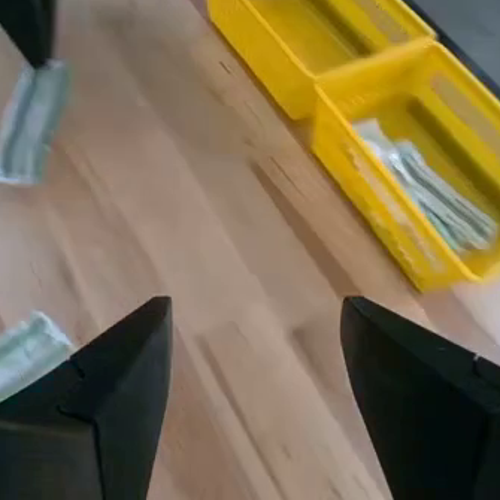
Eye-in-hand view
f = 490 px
Which half of the photo could you skip when looking for the yellow bin @ 409,88, right or left? left
Which direction, right or left, would a camera pan that heads away from the strip @ 38,102? right
